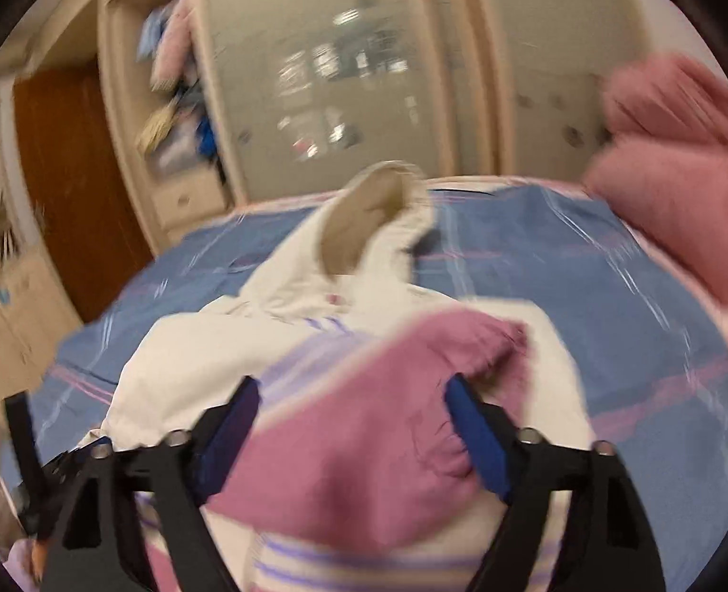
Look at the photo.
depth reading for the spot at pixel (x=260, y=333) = 272mm
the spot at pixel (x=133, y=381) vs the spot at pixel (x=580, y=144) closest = the spot at pixel (x=133, y=381)
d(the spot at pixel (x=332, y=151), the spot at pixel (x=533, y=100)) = 698mm
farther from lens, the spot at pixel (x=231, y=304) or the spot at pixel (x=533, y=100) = the spot at pixel (x=533, y=100)
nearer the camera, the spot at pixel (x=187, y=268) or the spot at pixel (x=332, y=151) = the spot at pixel (x=187, y=268)
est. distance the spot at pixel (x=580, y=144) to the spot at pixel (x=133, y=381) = 1294mm
